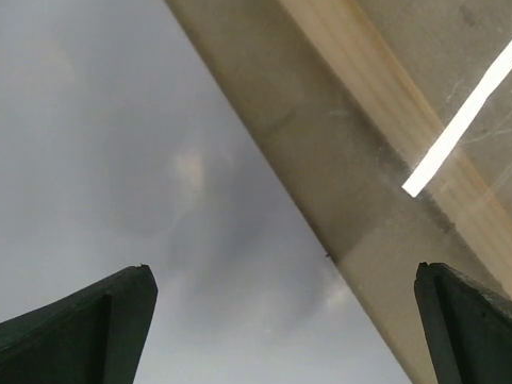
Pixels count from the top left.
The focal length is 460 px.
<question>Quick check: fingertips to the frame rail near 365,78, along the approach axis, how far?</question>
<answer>5.5 cm</answer>
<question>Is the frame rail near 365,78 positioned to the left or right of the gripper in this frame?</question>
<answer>right</answer>
